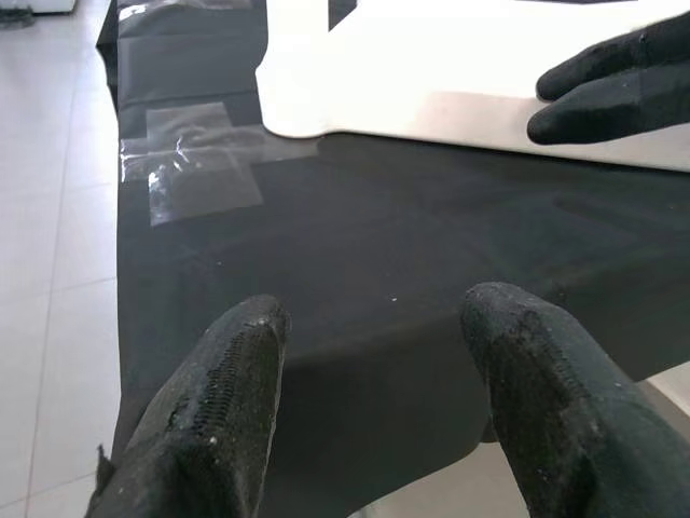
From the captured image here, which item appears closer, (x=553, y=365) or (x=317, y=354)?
(x=553, y=365)

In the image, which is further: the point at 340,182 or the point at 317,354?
the point at 340,182

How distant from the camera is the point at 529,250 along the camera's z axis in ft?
0.757

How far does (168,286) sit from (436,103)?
20.0 cm

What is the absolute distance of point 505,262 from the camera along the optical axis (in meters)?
0.224

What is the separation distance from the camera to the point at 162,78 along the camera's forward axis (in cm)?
40.3

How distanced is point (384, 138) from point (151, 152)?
16.3 centimetres

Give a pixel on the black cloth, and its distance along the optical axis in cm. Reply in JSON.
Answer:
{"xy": [356, 228], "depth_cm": 24.4}

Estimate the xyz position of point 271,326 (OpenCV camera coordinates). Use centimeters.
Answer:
(-1.5, 1.3, 8.7)

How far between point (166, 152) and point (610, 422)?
12.17 inches

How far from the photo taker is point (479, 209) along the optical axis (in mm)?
256

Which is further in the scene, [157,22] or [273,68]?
[157,22]

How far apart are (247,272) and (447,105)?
0.171 meters

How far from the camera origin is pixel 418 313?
0.199m

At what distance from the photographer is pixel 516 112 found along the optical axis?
273mm

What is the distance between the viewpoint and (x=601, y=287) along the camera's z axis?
0.216 metres

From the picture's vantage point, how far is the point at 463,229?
243 millimetres

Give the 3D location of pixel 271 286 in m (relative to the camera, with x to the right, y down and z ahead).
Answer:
(-0.037, 0.013, 0.212)
